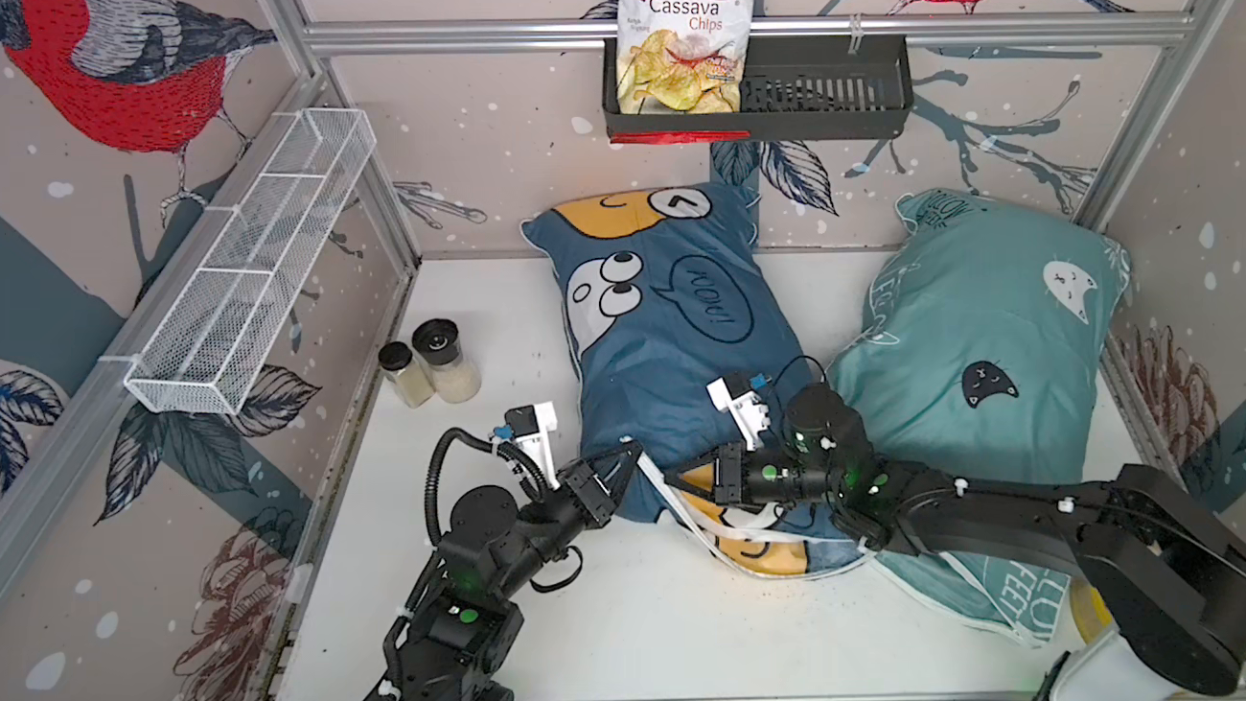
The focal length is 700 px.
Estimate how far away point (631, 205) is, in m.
1.089
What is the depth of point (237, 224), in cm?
78.1
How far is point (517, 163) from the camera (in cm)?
114.4
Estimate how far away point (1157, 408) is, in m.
1.057
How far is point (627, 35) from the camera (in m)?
0.881
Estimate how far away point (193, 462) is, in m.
0.774
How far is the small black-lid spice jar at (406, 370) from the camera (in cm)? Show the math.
True span ≈ 10.7 cm
Endpoints: (385, 341), (428, 400)
Span in the image = √((428 − 385)² + (400 − 341)²) = 73 px
Depth = focal length × true span / span in the image = 700 × 10.7 / 73 = 102.6 cm
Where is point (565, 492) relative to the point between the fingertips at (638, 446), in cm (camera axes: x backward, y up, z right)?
7.0, -3.3, -6.7
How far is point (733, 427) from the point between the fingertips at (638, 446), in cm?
10.9
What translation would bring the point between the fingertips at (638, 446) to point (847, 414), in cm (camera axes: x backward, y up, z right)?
12.0, 5.3, 20.6
